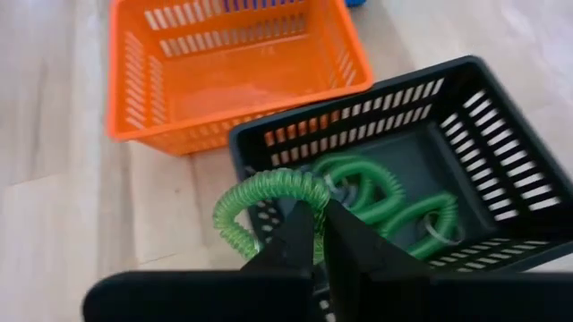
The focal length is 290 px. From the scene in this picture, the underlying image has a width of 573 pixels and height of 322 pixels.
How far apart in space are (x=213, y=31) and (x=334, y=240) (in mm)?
205

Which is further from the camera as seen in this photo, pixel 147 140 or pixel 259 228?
pixel 147 140

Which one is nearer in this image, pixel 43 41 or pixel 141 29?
pixel 141 29

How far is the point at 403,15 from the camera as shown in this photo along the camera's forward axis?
0.831ft

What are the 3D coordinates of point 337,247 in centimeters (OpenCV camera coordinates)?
(1.3, 2.3, 7.6)

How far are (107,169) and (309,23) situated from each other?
19.1 cm

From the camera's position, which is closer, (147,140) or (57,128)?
(147,140)

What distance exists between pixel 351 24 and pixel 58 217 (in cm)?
22.7

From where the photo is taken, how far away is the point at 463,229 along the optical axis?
7.03 inches

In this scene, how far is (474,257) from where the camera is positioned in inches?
5.92

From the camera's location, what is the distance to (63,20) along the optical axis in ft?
0.868

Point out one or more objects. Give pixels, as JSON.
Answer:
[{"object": "green spring keychain", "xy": [270, 184]}]

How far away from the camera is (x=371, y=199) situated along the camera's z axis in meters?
0.179

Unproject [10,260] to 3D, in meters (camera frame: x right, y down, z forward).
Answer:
(-0.176, 0.063, 0.181)

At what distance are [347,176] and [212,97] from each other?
0.121 metres

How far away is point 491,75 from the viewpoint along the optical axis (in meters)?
0.161

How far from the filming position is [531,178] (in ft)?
0.498

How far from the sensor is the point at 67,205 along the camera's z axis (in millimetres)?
193
